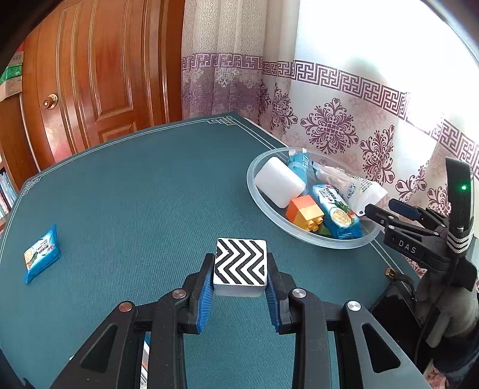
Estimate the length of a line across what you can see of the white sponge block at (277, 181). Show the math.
Physical size ≈ 5.9 cm
Endpoints: (262, 167), (294, 197)
Size in pixels = sqrt((294 - 262)^2 + (197 - 167)^2) = 44 px
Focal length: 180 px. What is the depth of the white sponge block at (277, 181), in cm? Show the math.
Distance = focal length * physical size / size in pixels = 180 * 5.9 / 44 = 24.1 cm
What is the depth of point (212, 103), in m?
0.503
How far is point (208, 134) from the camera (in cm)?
42.7
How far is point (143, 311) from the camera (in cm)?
6.6
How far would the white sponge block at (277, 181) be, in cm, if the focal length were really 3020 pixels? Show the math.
Distance = focal length * physical size / size in pixels = 3020 * 5.9 / 44 = 405.0 cm
